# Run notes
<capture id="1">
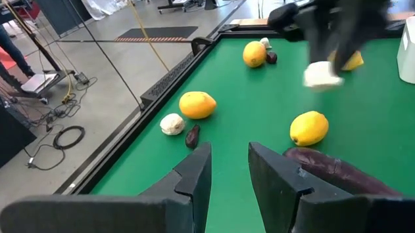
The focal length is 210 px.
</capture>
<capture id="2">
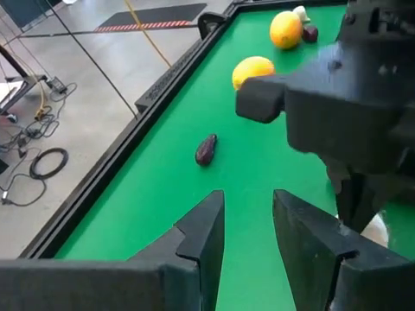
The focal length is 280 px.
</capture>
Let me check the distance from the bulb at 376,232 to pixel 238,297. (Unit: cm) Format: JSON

{"answer_cm": 13.9}

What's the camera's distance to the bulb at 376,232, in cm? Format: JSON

{"answer_cm": 21.0}

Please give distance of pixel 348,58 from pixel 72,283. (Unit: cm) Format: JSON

{"answer_cm": 13.1}

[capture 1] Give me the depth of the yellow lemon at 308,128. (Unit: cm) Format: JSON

{"answer_cm": 32.8}

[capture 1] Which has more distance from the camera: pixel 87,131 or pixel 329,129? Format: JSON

{"answer": "pixel 87,131"}

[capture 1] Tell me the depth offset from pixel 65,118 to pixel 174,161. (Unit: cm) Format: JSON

{"answer_cm": -179.2}

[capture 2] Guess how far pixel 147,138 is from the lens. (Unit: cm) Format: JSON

{"answer_cm": 47.1}

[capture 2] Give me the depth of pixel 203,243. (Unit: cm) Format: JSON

{"answer_cm": 6.5}

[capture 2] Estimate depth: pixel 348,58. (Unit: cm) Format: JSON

{"answer_cm": 12.1}

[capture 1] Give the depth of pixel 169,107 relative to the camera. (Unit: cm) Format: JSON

{"answer_cm": 51.1}

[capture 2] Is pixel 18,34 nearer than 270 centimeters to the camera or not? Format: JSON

{"answer": false}

